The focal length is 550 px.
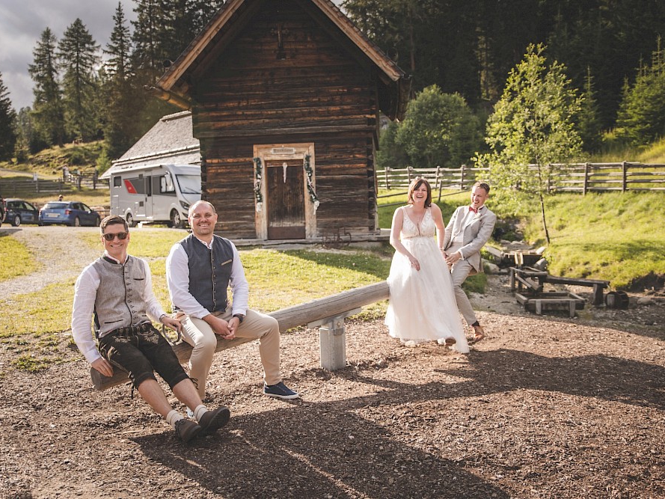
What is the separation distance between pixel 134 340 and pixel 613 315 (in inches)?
411

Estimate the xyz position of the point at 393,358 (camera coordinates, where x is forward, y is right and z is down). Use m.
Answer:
(6.77, 0.75, 1.35)

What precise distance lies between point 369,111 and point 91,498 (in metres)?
13.0

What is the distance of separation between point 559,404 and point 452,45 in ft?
187

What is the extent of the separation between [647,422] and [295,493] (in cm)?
314

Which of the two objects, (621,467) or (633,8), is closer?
(621,467)

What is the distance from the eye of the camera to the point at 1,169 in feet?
218

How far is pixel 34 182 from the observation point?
52.3 metres

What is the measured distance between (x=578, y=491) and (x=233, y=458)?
2365 millimetres

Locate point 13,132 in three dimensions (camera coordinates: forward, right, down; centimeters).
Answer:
(6033, -3445, -1267)

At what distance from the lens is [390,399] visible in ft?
17.3

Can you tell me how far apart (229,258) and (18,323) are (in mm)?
4684

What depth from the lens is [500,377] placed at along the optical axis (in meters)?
5.86

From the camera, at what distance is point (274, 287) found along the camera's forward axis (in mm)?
10900

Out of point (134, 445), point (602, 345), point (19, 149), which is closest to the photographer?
point (134, 445)

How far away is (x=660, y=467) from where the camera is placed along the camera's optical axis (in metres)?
3.86

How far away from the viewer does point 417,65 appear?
5645cm

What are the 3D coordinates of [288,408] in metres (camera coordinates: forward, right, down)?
(5.09, -0.41, 1.47)

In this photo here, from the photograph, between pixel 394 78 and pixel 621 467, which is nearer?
pixel 621 467

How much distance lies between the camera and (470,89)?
176 feet

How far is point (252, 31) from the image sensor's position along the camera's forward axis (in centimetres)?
1520

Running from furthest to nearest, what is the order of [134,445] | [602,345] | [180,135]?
1. [180,135]
2. [602,345]
3. [134,445]

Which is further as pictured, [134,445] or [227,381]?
[227,381]
